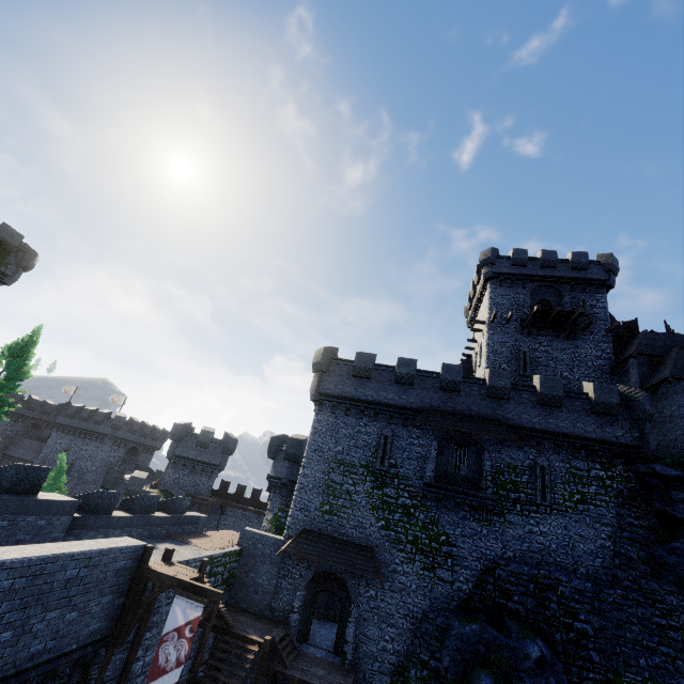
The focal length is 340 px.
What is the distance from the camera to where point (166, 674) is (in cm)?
1038

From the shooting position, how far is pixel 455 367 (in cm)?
2298

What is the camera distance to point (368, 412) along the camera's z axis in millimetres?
23547

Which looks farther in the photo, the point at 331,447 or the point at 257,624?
the point at 331,447

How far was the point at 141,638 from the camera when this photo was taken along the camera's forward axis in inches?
515

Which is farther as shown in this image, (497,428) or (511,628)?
(497,428)

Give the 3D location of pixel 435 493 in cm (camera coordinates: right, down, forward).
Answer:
(565, 914, 2067)

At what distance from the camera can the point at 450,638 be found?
16.1 meters

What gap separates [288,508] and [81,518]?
14880mm

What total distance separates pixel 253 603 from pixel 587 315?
32925 mm

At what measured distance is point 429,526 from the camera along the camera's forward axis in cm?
1995

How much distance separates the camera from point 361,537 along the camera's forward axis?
20281 millimetres

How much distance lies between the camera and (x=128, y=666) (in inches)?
497

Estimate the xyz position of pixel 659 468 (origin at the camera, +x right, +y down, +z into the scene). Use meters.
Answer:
(17.20, 6.85, 18.50)

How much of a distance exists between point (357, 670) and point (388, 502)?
8073 millimetres

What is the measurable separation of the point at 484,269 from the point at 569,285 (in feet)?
24.4

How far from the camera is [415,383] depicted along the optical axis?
2350 centimetres

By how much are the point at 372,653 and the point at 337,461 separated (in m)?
9.80

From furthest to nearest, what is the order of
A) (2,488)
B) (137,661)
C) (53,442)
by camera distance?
1. (53,442)
2. (137,661)
3. (2,488)

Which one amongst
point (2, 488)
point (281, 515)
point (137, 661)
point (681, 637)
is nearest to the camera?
point (2, 488)

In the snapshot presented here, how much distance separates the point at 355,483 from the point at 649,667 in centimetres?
1558

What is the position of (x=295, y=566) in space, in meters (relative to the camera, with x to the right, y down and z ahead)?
(-2.74, 13.27, 20.17)

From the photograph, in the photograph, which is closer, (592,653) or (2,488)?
(2,488)
